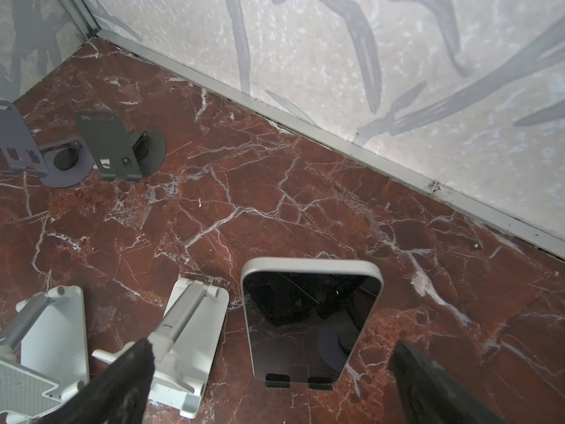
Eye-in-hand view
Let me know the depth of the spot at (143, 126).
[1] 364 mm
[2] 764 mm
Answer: 1
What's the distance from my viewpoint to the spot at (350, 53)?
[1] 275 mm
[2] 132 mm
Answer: 1
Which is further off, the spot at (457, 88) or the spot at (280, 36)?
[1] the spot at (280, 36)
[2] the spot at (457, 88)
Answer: 1
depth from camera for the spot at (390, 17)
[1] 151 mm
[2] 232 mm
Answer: 2
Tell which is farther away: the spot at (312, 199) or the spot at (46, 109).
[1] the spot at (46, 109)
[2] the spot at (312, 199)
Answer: 1
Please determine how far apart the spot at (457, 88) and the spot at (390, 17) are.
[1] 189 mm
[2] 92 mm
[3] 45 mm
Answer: 2
